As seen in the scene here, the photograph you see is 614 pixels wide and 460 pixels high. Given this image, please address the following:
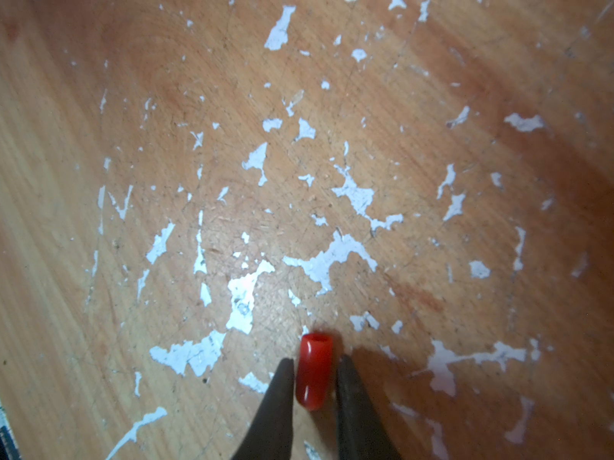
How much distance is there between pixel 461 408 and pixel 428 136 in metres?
0.091

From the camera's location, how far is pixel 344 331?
100mm

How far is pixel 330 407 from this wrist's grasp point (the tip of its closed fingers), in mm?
16

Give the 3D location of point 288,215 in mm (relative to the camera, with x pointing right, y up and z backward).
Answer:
(-8, 6, -108)

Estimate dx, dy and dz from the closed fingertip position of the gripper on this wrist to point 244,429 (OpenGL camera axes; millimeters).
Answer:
(-30, -29, -13)

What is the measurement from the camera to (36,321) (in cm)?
14.4

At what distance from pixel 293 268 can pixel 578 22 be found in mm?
130

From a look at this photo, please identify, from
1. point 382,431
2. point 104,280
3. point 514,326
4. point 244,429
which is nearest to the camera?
point 382,431

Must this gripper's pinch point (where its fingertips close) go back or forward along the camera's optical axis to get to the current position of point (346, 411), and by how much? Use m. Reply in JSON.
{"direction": "back", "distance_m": 0.025}

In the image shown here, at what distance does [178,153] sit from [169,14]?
0.221 feet

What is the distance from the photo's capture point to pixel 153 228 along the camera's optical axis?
12.6 cm

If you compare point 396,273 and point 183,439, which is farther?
point 183,439

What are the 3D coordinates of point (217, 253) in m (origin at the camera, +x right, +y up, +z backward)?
(-0.040, -0.009, -0.116)

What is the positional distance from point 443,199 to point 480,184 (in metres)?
0.013

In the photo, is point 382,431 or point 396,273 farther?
point 396,273

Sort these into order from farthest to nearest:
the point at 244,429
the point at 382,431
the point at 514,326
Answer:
the point at 244,429 > the point at 514,326 > the point at 382,431

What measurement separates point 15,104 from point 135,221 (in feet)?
0.372

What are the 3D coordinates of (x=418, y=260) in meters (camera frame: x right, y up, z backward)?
(0.041, -0.010, -0.094)

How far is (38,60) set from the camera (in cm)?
15.3

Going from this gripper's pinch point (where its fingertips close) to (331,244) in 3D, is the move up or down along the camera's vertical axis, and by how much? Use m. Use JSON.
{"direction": "up", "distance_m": 0.043}

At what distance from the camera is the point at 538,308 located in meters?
0.084

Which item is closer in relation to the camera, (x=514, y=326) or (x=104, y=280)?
(x=514, y=326)

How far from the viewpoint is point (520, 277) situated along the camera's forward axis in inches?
3.35

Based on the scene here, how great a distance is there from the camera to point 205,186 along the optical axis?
11.9 centimetres

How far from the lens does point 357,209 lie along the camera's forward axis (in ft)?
0.330

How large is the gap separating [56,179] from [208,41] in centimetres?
10.9

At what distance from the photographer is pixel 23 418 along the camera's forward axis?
0.143 meters
